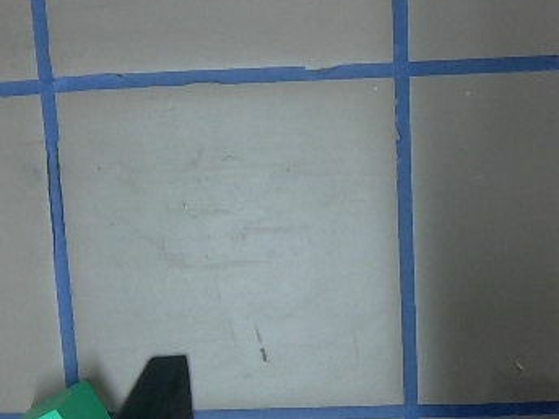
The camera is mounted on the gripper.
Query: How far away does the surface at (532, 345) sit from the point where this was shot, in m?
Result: 0.509
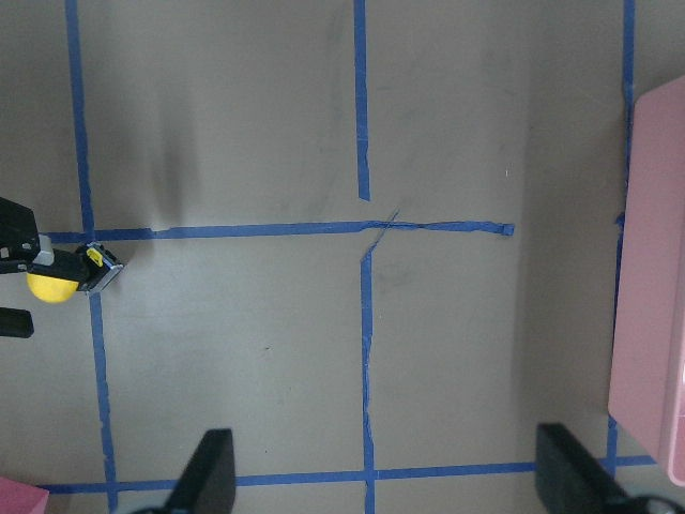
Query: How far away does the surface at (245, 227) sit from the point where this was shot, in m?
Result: 0.439
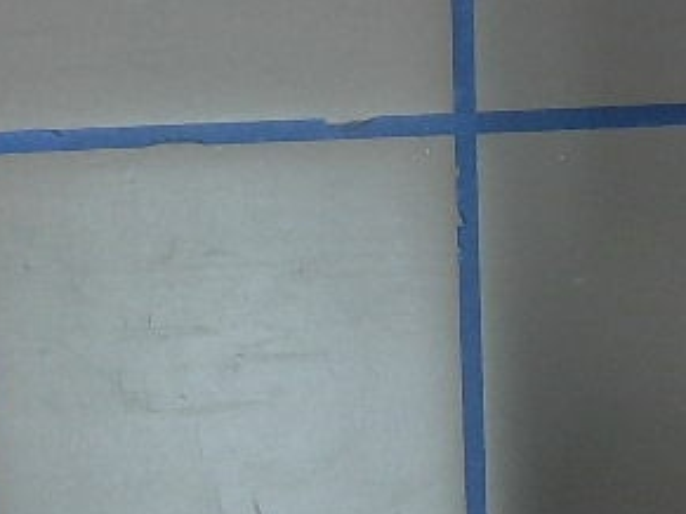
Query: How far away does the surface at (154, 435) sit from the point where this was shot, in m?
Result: 0.527
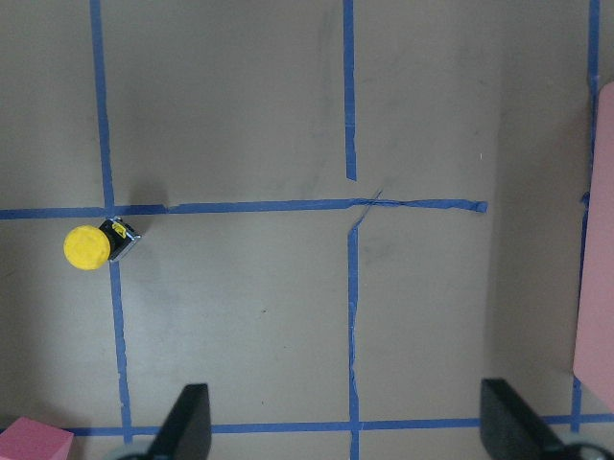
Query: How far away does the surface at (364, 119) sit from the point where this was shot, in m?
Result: 0.435
